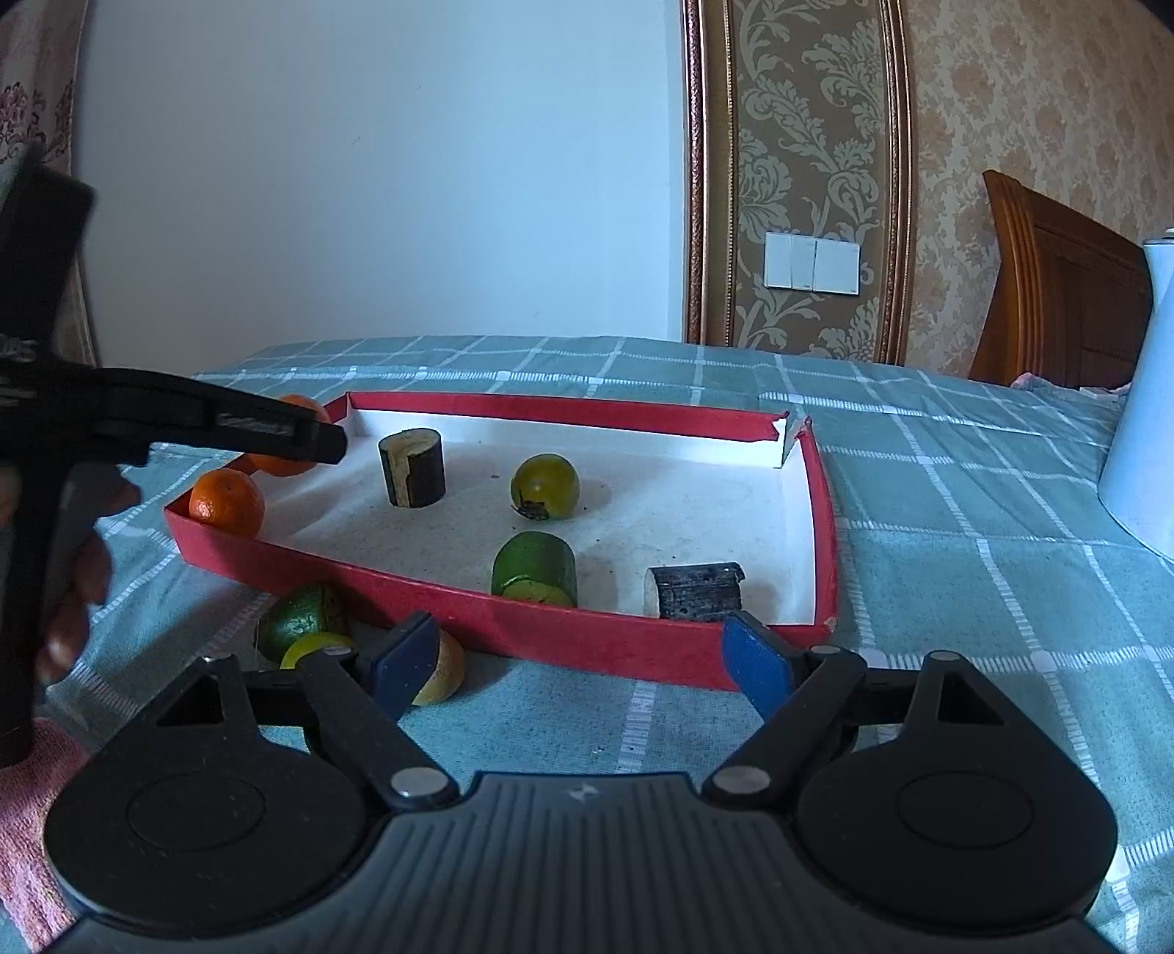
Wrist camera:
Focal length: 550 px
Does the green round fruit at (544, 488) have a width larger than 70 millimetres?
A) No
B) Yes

A)

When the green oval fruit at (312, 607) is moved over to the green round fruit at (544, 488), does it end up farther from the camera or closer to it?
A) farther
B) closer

A)

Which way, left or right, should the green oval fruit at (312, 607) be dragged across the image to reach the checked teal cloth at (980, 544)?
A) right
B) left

A)

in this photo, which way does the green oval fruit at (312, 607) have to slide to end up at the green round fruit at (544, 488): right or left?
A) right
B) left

A)

